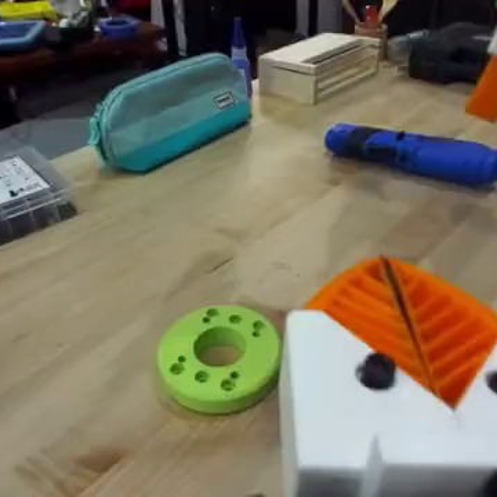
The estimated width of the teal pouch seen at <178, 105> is 104 mm.
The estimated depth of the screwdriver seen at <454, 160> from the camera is 552 mm.
